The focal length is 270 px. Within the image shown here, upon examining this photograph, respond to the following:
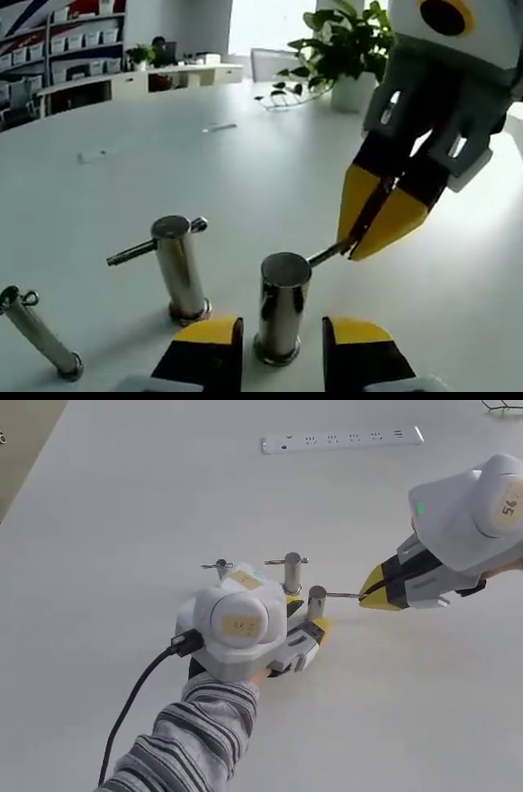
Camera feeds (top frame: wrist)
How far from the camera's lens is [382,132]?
0.134 meters

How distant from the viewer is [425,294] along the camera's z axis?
0.530ft

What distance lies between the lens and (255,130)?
0.488 m

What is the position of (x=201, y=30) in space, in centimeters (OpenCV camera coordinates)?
(-121.1, -320.7, 444.3)

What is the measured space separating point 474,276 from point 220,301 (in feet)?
0.693

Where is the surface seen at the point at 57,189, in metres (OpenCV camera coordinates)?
(-0.256, -0.009, 0.267)

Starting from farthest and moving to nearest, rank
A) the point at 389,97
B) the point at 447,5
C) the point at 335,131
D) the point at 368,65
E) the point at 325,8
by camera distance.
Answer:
the point at 325,8, the point at 368,65, the point at 335,131, the point at 389,97, the point at 447,5

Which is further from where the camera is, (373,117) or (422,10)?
(373,117)

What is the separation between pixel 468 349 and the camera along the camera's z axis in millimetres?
115

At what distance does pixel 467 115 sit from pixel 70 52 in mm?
5277

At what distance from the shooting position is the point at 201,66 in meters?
2.991

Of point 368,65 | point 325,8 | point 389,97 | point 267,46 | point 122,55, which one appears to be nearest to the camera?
point 389,97

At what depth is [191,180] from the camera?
30.0 centimetres

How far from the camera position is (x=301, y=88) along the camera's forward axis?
62.6 cm

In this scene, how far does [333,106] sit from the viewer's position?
2.507 feet

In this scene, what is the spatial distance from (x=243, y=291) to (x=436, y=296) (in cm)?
14.3

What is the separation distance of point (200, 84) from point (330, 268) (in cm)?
349.2

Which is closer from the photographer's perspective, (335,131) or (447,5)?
(447,5)

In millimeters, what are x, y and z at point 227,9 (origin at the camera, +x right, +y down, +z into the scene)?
(-616, -3180, 3769)

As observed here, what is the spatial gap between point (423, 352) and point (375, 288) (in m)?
0.060

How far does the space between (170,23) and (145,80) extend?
3062 millimetres

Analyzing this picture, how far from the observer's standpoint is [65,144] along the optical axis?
40.7 cm
